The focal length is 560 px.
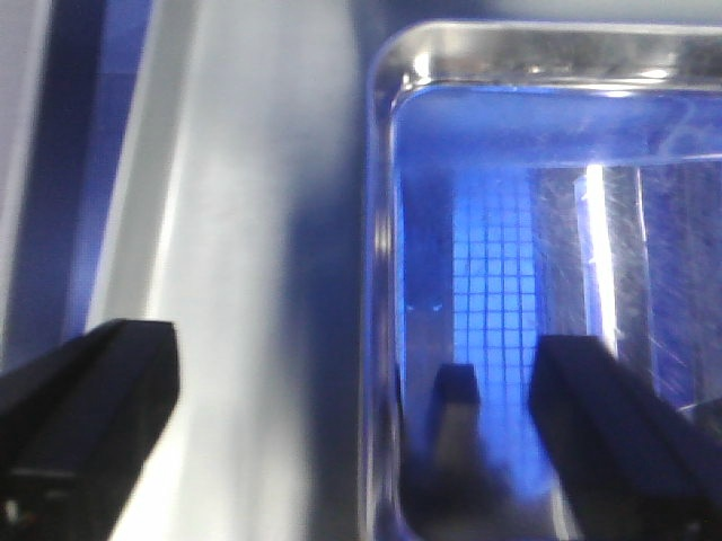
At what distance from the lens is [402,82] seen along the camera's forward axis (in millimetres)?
189

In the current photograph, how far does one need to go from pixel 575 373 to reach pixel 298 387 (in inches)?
3.83

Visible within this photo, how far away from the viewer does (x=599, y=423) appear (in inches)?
3.26

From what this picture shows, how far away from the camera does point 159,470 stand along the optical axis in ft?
0.540

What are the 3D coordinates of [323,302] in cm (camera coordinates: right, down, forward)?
(-0.8, 1.9, 18.0)

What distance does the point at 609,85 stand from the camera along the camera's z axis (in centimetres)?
19.1

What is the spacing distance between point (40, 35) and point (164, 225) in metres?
0.068

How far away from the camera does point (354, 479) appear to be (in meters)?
0.167

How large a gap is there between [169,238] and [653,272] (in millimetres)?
166

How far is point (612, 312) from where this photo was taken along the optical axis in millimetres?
191

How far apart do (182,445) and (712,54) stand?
0.211 m

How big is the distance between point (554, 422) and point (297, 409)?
9.2 cm

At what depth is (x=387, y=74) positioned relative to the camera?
0.185m

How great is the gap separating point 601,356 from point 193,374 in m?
0.120

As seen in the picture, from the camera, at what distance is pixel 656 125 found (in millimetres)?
195

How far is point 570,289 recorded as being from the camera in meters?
0.189

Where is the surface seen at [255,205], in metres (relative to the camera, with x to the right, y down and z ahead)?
(-0.031, -0.013, 0.187)

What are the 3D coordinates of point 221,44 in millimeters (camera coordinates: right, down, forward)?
(-46, -73, 203)
